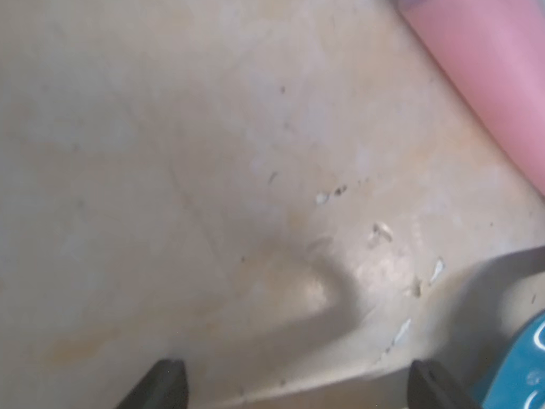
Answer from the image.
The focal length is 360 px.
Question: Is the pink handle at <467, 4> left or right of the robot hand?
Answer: Right.

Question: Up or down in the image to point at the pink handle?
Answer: Up.

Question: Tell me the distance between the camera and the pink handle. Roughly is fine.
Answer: 79 mm.

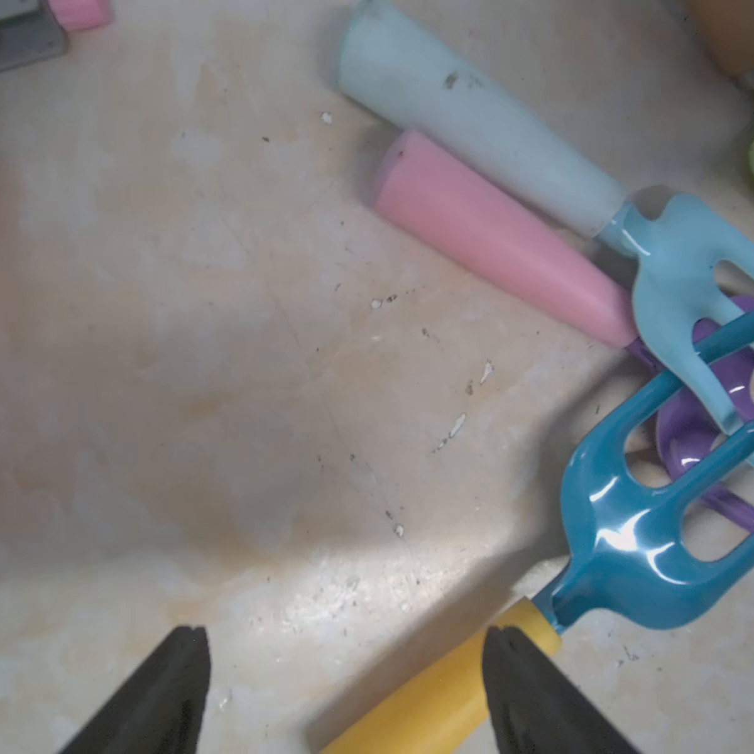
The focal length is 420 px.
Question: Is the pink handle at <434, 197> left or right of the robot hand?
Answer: Right.

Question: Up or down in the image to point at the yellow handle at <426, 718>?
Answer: Down.

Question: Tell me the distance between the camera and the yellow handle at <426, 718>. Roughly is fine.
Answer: 145 mm.

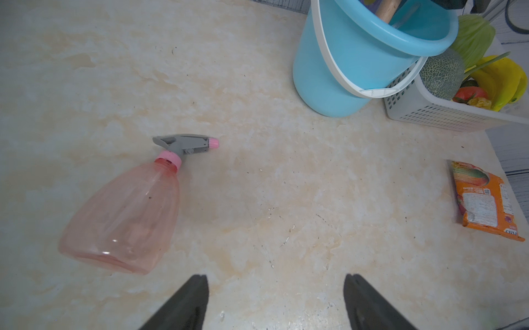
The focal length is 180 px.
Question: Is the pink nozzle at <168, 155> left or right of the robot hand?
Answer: Left.

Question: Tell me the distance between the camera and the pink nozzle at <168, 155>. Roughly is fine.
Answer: 247 mm.

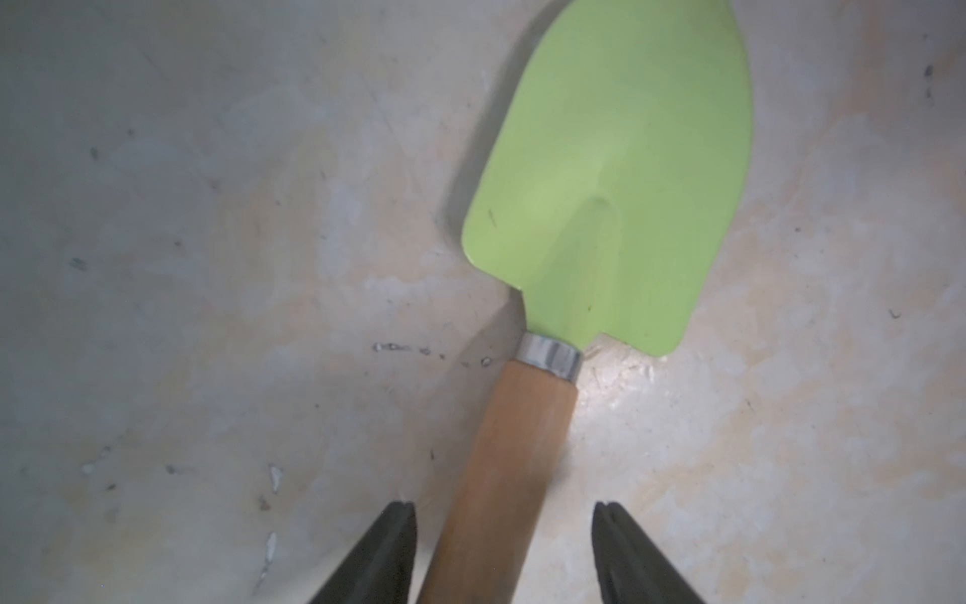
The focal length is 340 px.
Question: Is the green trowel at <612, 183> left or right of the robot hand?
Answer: Right.

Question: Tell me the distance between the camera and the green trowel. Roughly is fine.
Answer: 93 mm.

